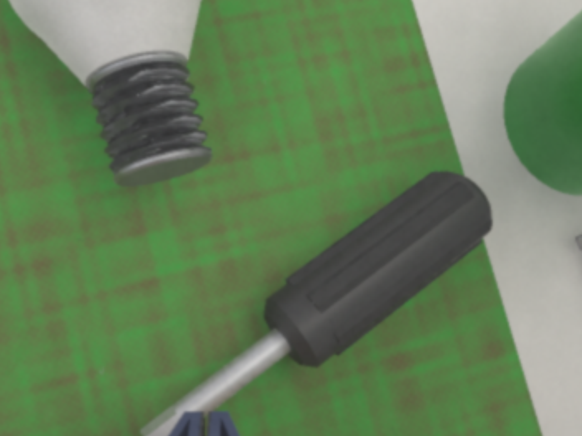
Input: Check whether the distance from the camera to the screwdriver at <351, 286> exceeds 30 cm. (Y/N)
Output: N
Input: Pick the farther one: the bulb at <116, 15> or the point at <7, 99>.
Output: The point at <7, 99>
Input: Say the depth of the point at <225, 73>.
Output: 19.3 cm
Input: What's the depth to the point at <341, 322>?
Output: 16.7 cm
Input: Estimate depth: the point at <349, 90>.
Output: 20.2 cm
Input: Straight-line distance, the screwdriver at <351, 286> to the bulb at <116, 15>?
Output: 8.7 cm
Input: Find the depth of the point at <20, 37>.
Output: 18.0 cm
